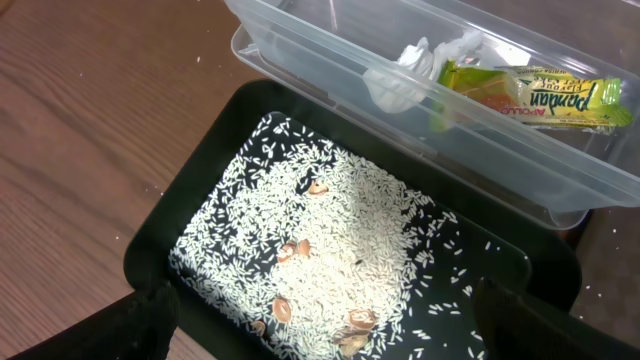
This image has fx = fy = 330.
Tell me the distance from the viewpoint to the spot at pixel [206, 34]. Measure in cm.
32.5 cm
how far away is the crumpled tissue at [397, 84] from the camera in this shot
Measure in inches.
7.5 in
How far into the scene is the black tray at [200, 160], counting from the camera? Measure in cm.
25.7 cm
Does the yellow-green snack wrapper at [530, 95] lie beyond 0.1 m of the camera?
Yes
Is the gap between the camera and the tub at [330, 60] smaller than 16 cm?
No
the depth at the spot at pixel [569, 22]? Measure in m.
0.276 m
